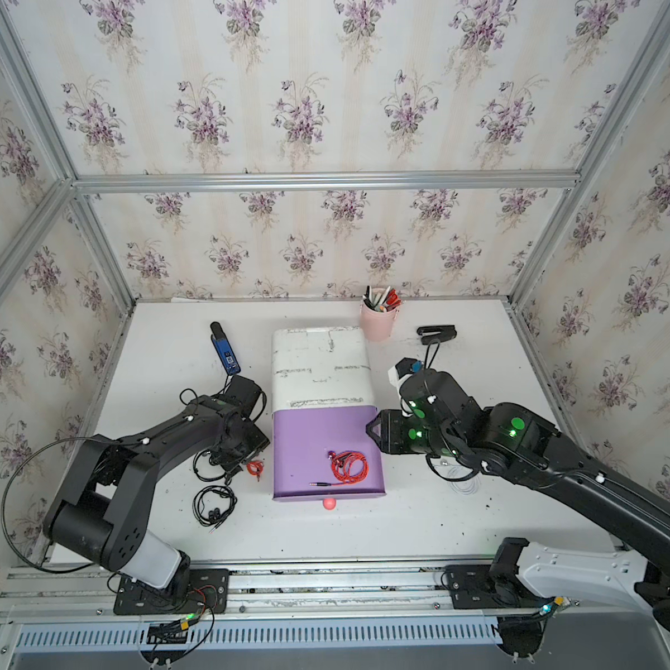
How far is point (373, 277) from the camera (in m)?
1.223
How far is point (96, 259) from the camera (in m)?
1.102
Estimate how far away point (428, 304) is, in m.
1.236
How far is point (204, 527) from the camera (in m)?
0.820
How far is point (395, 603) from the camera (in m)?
0.741
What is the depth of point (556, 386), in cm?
109.8
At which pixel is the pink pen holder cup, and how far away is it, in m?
(380, 308), 1.044 m
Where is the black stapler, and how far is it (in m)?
(443, 332), 1.130 m
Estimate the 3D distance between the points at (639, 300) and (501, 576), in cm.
62.0
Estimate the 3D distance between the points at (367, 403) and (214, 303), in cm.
68.6
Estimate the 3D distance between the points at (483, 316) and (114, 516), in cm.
110.1
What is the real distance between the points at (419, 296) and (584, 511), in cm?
88.6
